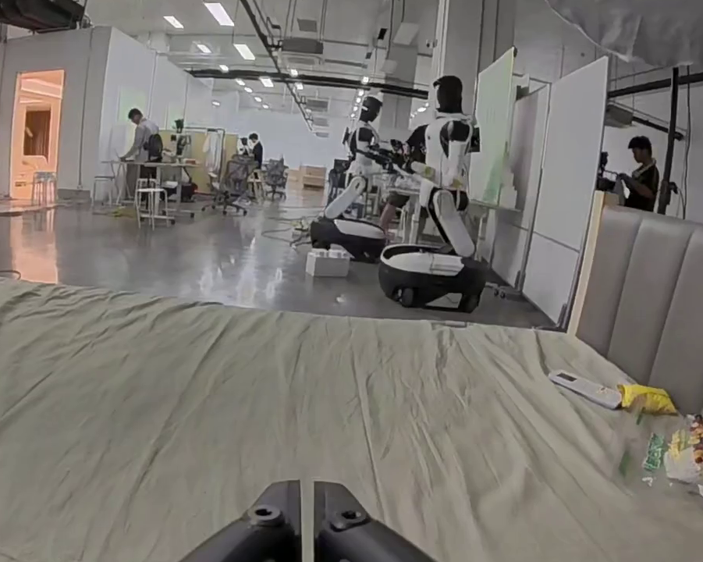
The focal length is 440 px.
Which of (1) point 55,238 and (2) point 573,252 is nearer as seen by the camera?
(2) point 573,252

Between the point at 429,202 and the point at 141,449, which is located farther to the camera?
the point at 429,202

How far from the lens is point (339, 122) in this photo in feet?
22.577

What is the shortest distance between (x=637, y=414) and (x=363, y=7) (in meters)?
7.899

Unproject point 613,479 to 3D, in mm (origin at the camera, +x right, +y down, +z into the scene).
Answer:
(357, 258, 491)

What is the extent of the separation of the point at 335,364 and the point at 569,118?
288.0 centimetres

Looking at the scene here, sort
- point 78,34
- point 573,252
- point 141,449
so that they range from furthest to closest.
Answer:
point 78,34 > point 573,252 > point 141,449

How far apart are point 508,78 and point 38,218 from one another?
18.906ft

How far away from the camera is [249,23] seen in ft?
22.115

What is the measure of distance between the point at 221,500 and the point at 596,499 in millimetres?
445

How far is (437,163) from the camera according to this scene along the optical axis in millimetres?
2857

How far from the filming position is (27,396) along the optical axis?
0.491m

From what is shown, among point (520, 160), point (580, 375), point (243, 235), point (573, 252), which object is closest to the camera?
point (580, 375)

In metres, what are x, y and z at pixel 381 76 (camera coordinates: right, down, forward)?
(0.547, -3.442, 6.979)

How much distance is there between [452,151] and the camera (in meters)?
2.715

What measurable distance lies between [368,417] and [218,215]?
5800 mm

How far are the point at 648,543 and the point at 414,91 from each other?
282.44 inches

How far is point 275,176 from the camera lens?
21.465 feet

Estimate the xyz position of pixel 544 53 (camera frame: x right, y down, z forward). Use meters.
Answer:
(2.972, -3.432, 5.809)

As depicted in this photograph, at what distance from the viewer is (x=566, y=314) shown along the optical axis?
2.658 m

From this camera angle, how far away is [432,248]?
10.462ft

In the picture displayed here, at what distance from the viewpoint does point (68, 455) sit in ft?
1.326

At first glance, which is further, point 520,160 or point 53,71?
point 53,71
